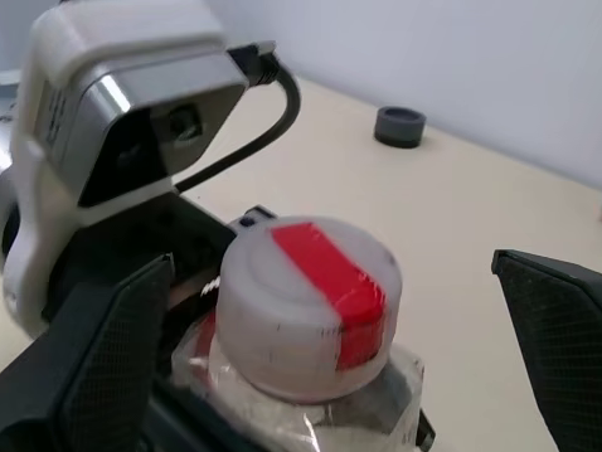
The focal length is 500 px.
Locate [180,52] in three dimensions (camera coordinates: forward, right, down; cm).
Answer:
(11.6, -2.8, -4.1)

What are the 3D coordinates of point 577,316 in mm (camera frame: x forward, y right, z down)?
(79, 43, 14)

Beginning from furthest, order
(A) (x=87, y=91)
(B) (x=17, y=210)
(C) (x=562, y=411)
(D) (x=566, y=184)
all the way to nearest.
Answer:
(D) (x=566, y=184) > (B) (x=17, y=210) > (A) (x=87, y=91) > (C) (x=562, y=411)

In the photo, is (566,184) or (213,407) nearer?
(213,407)

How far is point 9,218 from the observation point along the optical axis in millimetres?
161

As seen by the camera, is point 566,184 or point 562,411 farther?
point 566,184

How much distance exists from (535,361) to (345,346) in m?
0.036

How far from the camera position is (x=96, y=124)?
105 millimetres

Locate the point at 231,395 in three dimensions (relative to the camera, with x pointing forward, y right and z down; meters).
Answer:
(0.116, -0.016, 0.040)

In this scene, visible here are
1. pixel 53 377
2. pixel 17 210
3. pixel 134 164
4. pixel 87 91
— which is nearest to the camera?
pixel 53 377

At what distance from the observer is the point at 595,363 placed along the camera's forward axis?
7.4cm

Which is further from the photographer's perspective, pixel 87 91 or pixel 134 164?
pixel 134 164

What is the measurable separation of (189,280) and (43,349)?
0.080 metres

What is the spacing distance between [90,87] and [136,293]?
0.158 feet

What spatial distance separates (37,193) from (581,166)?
0.585 m

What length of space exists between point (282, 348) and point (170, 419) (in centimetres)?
3.8

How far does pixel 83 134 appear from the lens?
10.9 cm

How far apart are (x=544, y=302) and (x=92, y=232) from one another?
0.123m

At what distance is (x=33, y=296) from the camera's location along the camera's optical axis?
0.494ft

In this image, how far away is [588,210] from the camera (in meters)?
0.514

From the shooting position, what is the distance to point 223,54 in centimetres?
12.3

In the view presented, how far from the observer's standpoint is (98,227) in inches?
5.91

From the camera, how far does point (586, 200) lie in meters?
0.531
